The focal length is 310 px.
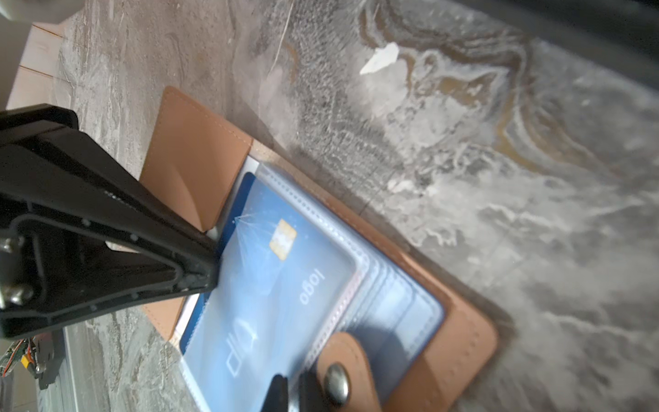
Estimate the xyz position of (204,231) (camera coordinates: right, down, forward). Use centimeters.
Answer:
(-5.5, 1.0, 12.8)

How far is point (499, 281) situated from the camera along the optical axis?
77mm

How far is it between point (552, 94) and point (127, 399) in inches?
10.12

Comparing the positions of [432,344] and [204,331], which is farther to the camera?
[204,331]

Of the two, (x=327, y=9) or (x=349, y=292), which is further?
(x=327, y=9)

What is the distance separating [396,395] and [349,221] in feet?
0.152

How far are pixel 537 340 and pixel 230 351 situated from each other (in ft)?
0.311

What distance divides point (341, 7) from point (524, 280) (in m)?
0.097

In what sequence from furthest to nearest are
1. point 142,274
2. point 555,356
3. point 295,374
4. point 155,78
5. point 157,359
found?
point 155,78, point 157,359, point 142,274, point 295,374, point 555,356

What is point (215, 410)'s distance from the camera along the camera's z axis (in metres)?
0.114

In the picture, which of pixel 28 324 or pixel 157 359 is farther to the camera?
pixel 157 359

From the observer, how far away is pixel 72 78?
339 mm

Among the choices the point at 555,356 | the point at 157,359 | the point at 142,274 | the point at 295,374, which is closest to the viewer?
the point at 555,356

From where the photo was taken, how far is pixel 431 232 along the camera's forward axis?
8.6 cm

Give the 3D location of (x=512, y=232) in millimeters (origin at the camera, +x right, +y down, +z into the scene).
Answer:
(42, 6, 76)

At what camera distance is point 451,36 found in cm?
8.8

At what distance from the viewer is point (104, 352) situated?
0.214m

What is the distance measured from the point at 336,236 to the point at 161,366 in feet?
0.471

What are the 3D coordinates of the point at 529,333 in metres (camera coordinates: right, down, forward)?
(0.043, 0.026, 0.073)

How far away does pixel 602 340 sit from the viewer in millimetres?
66

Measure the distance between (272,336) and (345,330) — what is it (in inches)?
1.12

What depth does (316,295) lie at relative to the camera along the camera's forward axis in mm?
93

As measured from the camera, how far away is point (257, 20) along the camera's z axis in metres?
0.138
